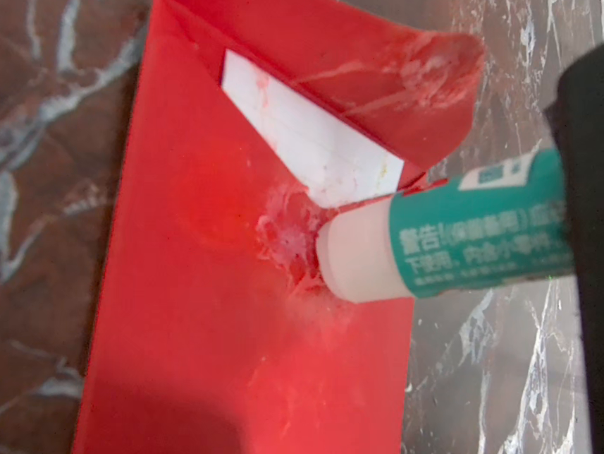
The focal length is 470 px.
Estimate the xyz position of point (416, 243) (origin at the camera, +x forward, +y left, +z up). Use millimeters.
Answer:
(99, -23, -3)

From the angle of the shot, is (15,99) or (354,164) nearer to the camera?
(15,99)

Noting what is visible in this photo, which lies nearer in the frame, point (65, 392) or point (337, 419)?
point (65, 392)

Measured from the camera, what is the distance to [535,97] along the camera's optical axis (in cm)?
27.3

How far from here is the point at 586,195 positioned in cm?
7.7

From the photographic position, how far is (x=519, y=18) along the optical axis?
9.80 inches

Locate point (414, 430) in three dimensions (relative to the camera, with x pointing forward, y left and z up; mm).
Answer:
(164, -37, -65)

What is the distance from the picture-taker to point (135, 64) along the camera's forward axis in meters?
0.080

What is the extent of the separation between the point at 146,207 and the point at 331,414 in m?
0.073

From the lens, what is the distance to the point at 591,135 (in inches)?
3.04

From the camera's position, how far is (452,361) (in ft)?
0.621

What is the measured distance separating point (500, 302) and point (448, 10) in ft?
0.406

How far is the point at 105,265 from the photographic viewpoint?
0.247 feet

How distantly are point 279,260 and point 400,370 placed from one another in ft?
0.221

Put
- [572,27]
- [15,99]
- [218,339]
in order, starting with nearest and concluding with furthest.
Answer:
1. [15,99]
2. [218,339]
3. [572,27]

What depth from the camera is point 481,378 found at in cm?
21.3

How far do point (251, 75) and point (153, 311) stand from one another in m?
0.050

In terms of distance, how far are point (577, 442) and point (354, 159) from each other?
349mm

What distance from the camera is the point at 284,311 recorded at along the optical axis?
0.355 ft

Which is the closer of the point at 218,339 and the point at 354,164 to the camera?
the point at 218,339

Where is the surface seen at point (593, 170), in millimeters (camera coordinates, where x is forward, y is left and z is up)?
(77, -44, 8)

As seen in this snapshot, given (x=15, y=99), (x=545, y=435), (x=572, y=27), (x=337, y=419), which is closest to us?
(x=15, y=99)

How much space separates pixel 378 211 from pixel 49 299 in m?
0.067
